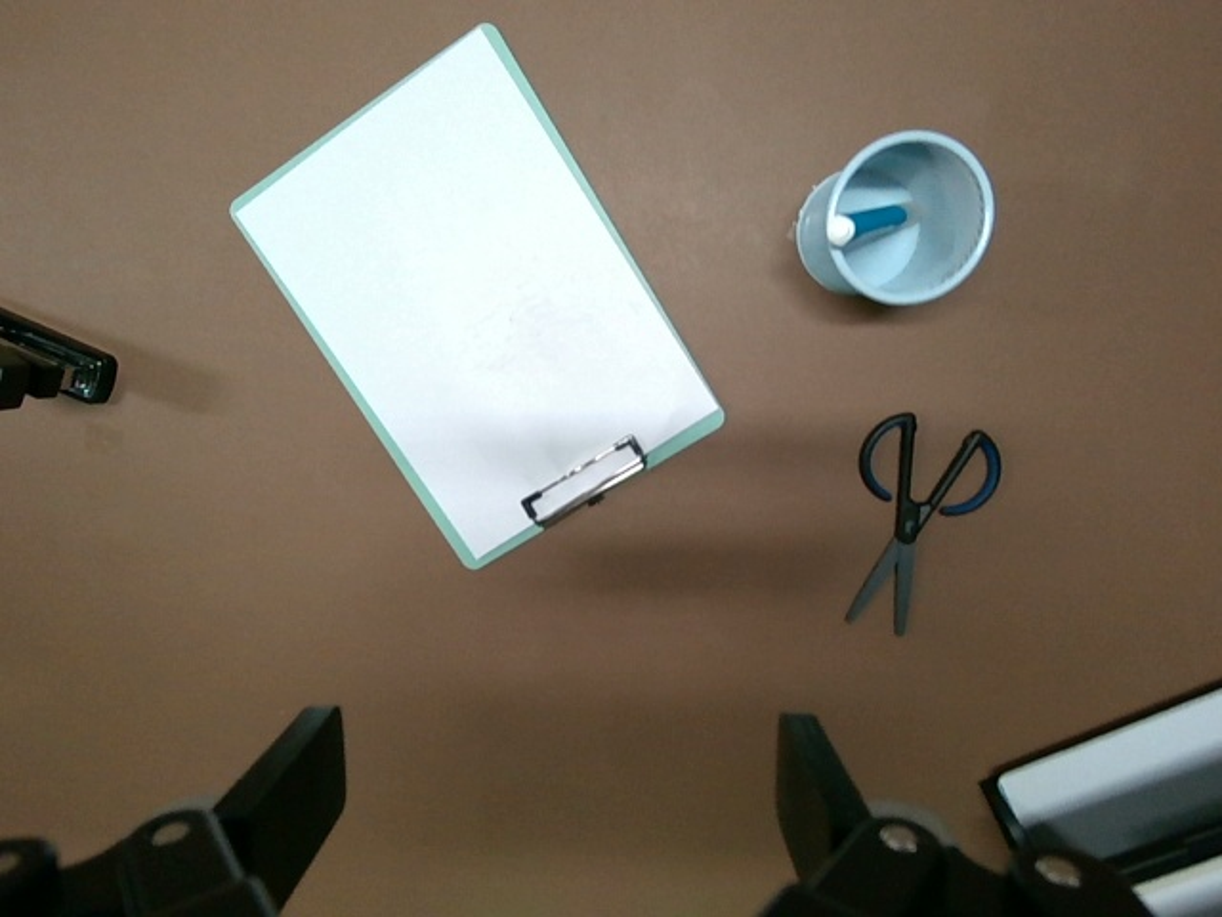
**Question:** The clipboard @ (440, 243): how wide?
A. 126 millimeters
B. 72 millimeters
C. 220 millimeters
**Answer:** C. 220 millimeters

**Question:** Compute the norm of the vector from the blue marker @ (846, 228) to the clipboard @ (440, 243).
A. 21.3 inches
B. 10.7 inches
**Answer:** B. 10.7 inches

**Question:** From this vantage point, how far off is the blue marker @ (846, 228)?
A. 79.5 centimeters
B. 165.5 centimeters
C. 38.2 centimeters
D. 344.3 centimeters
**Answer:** C. 38.2 centimeters

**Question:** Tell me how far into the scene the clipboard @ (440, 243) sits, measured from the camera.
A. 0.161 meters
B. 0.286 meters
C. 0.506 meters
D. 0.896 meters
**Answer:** C. 0.506 meters

